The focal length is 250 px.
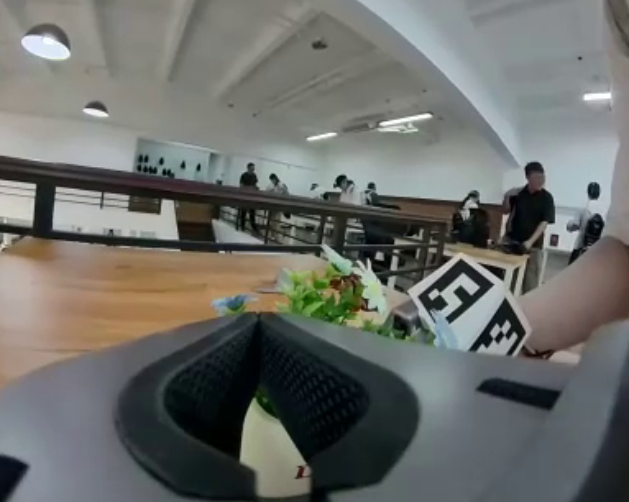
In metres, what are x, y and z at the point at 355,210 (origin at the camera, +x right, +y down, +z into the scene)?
(0.220, -0.207, 1.316)

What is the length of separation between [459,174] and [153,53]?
6979 mm

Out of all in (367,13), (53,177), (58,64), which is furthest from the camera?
(58,64)

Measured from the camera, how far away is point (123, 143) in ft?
14.559

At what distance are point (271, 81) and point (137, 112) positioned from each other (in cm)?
337.1

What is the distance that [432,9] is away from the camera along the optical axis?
150.1 cm

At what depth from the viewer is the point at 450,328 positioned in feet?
0.633

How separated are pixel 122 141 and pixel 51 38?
436.2cm

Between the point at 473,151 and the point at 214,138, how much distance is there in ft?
20.274

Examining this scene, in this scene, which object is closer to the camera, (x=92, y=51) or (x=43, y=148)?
(x=92, y=51)

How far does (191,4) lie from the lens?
209.0cm

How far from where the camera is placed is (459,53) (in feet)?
6.048

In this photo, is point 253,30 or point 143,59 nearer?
point 253,30

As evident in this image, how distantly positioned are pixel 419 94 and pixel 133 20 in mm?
5507

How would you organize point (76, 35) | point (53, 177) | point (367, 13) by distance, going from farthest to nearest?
point (76, 35), point (367, 13), point (53, 177)

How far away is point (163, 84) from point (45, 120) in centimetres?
308.7

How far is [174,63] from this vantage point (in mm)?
3686

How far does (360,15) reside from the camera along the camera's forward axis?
3.517 feet

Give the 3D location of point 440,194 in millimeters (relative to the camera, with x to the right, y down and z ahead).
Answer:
(2863, -1153, 5369)

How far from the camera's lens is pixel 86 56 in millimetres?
2662

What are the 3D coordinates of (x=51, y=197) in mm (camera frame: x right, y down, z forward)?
(-820, -123, 503)

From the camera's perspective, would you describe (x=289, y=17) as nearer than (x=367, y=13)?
No

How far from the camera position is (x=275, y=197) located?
38.87 inches
